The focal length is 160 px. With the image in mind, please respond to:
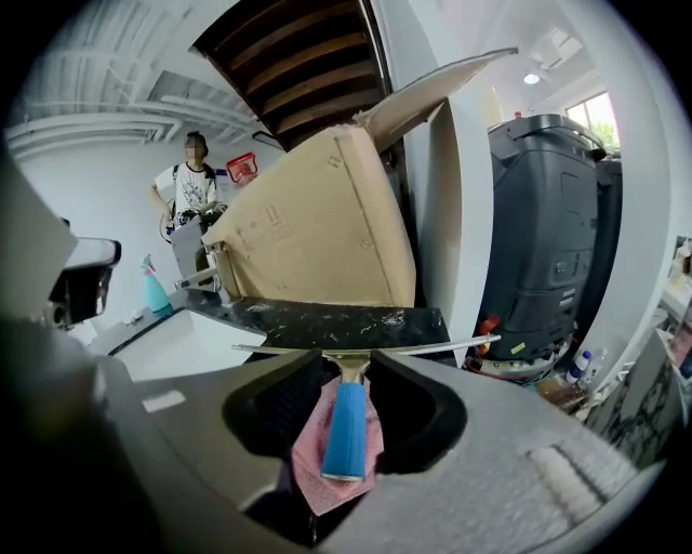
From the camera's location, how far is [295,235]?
0.270 metres

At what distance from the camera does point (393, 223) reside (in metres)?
0.263

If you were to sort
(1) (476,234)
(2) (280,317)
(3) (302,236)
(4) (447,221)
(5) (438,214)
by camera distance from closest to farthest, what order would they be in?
(3) (302,236), (2) (280,317), (1) (476,234), (4) (447,221), (5) (438,214)

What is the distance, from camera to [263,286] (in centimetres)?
38.7

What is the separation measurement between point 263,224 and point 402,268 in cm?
27.3

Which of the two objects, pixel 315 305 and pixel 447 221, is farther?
pixel 447 221

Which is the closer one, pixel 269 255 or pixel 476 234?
pixel 269 255

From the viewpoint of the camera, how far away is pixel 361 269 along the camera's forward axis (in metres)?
0.269

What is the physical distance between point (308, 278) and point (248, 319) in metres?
0.168

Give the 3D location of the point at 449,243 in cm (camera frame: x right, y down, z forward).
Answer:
(34.7, -10.2, 49.5)

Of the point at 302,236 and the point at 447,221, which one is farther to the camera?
the point at 447,221

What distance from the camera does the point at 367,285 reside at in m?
0.283

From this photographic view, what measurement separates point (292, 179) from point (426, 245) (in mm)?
928

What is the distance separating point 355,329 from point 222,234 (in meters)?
0.389

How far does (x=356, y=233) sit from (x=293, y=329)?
19.8 cm

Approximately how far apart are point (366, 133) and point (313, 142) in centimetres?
7.8

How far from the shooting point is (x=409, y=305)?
12.33 inches

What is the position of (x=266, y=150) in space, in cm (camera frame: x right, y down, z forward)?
(-145.3, -225.0, 238.9)

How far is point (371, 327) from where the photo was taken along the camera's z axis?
256 millimetres

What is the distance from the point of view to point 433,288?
786mm

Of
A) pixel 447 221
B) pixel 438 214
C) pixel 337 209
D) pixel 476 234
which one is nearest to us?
pixel 337 209

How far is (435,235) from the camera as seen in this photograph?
696 mm

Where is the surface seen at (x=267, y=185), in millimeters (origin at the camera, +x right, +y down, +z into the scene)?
(-129, -146, 235)
